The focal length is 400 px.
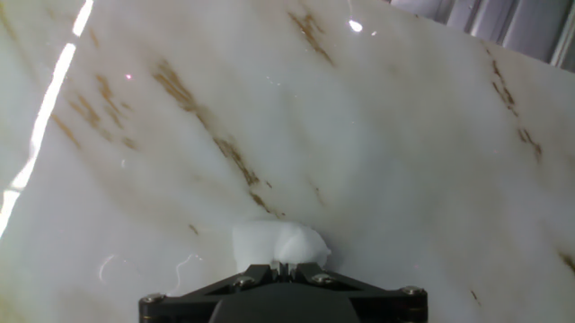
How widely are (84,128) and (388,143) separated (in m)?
0.200

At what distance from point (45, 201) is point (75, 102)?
0.222 feet

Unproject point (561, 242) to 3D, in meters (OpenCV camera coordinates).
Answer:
(0.184, 0.057, 0.275)

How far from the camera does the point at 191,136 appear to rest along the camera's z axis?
0.882ft

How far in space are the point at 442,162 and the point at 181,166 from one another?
0.570ft

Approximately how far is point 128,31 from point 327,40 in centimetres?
13.0

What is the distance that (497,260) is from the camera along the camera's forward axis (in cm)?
27.4

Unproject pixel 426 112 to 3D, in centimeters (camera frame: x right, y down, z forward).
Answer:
(9.1, -3.0, 27.1)

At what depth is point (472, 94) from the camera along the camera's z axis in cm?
27.1

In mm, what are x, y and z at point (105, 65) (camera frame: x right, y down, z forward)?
(-120, -61, 266)

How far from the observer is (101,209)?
0.881 ft

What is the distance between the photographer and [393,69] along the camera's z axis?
0.886 ft

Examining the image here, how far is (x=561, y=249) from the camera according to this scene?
0.902ft

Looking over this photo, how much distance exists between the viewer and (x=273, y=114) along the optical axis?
26.9cm

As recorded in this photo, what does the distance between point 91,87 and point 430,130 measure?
0.740ft

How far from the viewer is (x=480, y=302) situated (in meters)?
0.275

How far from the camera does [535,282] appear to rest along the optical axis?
27.5cm

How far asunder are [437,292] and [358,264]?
5.7cm
